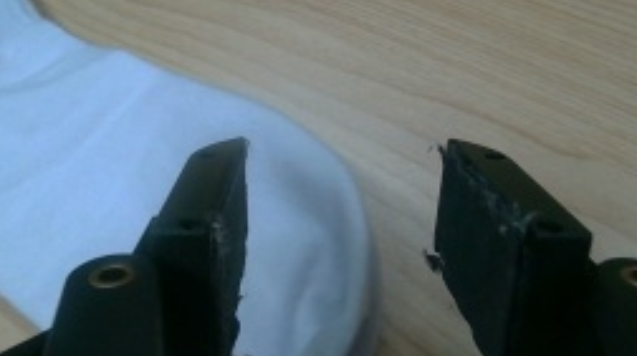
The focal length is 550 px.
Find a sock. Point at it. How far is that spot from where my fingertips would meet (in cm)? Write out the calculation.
Where the fingertips would meet: pixel (333, 193), depth ≈ 11.2 cm
Sock: pixel (6, 137), depth ≈ 17.7 cm
Forward = object depth − fingertip depth = 17.7 − 11.2 = 6.5 cm
Right of the fingertips ≈ -10.0 cm
Down from the fingertips ≈ -1.4 cm
Straight-line distance = √(forward² + right² + down²) = √(6.5² + (-10.0)² + (-1.4)²) = 12.0 cm
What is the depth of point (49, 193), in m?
0.166
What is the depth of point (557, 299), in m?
0.071
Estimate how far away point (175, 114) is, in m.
0.168
